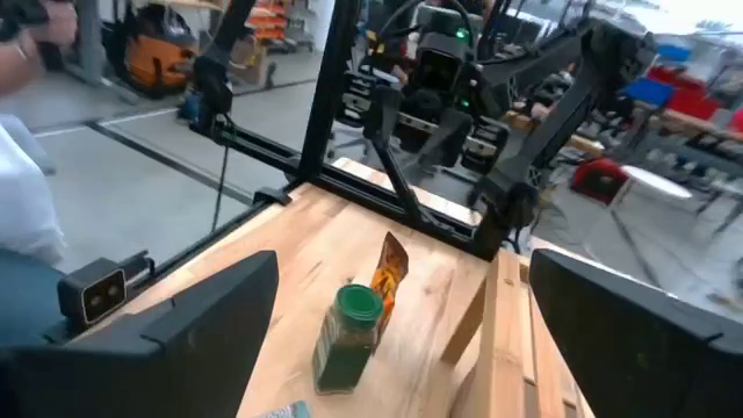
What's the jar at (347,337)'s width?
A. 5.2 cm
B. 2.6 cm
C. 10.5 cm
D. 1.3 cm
A
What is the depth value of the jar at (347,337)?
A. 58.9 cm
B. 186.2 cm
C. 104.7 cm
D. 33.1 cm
D
